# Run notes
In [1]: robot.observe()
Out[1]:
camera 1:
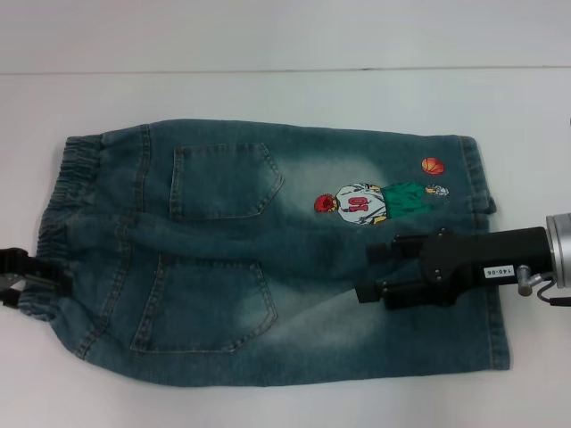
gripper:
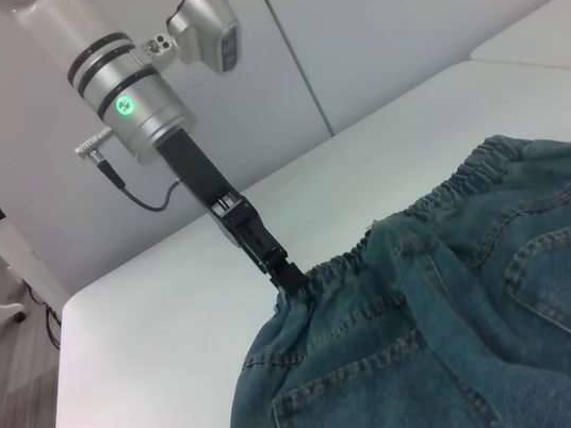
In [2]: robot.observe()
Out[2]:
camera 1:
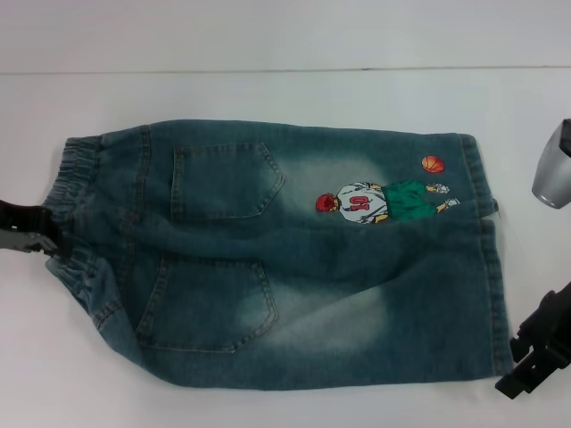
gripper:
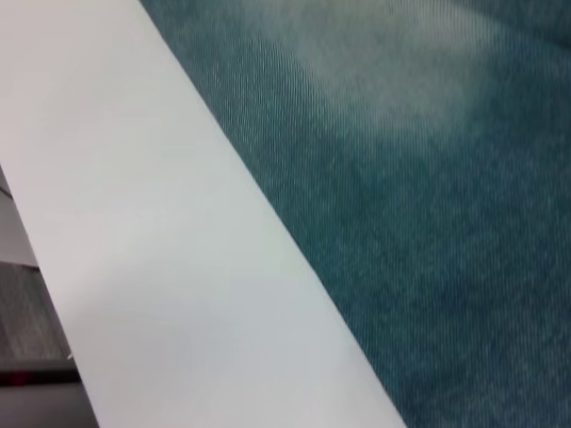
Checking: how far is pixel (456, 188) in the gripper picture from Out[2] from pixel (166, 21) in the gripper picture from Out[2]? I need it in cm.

Straight-line distance, pixel (456, 188) in the gripper picture from Out[2] to pixel (166, 21) in the gripper picture from Out[2]: 14.7 cm.

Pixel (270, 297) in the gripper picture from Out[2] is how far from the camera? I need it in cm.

The camera's distance to pixel (270, 297) in the gripper picture from Out[2] comes out to 23.0 cm.

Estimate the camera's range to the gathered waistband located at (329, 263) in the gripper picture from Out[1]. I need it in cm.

The gathered waistband located at (329, 263) in the gripper picture from Out[1] has a depth from the camera of 49.2 cm.

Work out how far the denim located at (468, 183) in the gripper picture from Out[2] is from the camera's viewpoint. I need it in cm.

The denim located at (468, 183) in the gripper picture from Out[2] sits 20.0 cm from the camera.

